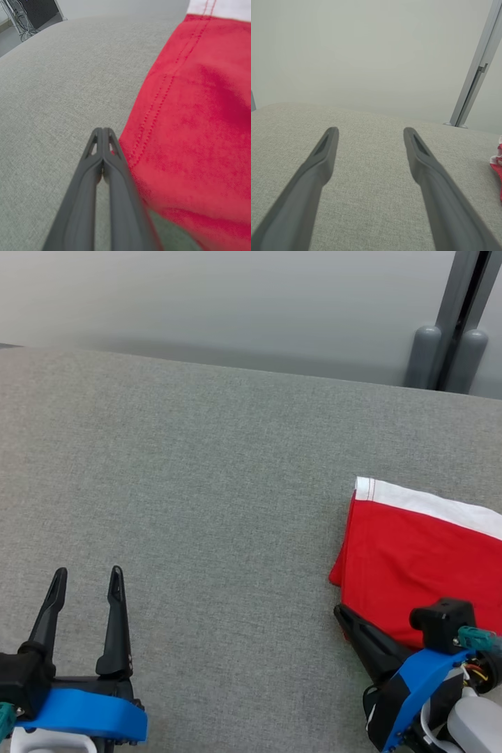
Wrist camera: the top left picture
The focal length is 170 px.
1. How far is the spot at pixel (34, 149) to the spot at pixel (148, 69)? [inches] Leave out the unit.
5.9
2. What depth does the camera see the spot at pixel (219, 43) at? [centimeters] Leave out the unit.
11.1
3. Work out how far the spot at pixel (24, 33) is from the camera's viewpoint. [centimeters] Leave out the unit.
193.9
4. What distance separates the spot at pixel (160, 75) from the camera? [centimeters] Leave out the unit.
11.3
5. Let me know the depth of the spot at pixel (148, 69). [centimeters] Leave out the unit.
19.6
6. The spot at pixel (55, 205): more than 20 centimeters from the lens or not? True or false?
false
